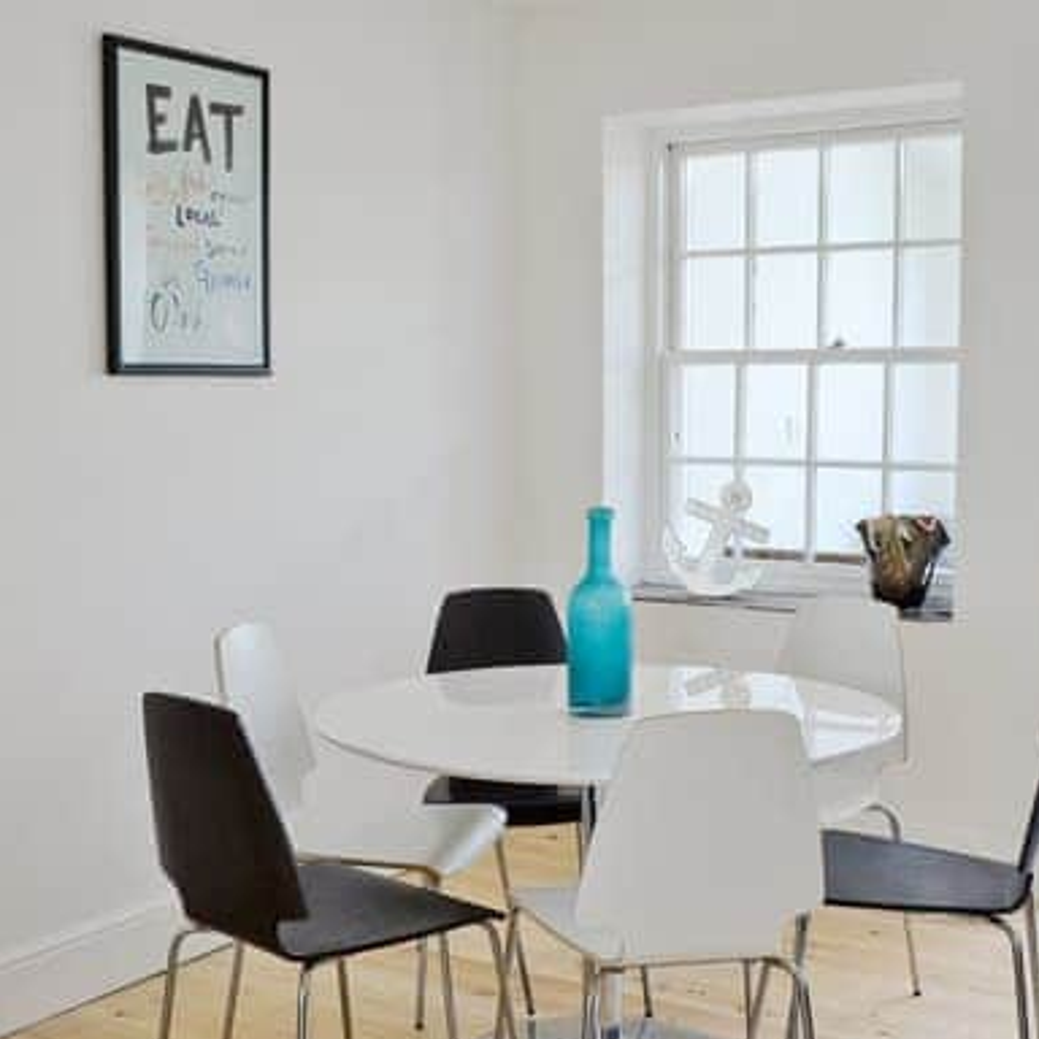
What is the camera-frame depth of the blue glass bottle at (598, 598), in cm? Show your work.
Edge pixels: (600, 505), (598, 718)
Physical size across the line of sight: about 38.8 cm
Apparent size = sqrt((600 - 598)^2 + (718 - 505)^2) = 213 px
Focal length: about 1850 px
Depth = focal length * physical size / apparent size = 1850 * 38.8 / 213 = 337.0 cm
